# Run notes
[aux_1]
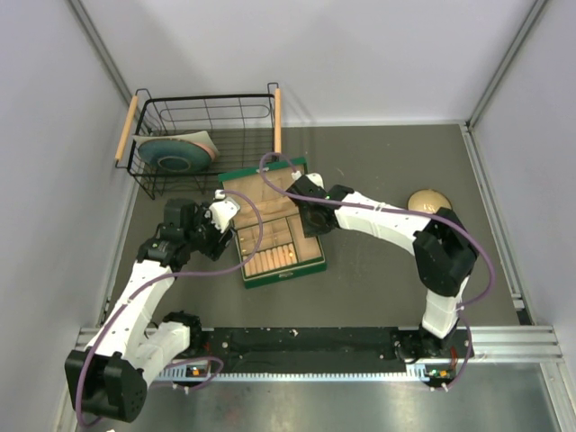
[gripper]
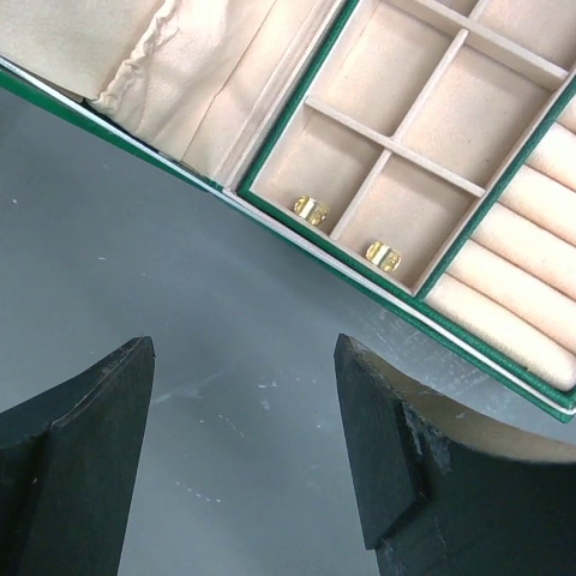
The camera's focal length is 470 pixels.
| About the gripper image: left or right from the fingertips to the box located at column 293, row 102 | Right. |
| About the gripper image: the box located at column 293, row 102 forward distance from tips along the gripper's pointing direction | 11 cm. |
